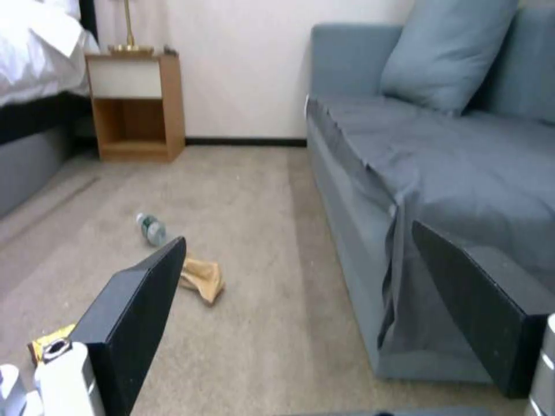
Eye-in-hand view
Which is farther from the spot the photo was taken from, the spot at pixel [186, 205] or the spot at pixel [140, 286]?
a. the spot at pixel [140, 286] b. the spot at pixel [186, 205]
b.

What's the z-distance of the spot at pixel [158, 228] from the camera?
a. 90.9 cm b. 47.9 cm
a.

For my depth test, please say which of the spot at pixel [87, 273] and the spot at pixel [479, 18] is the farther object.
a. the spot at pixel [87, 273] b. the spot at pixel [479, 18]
b.

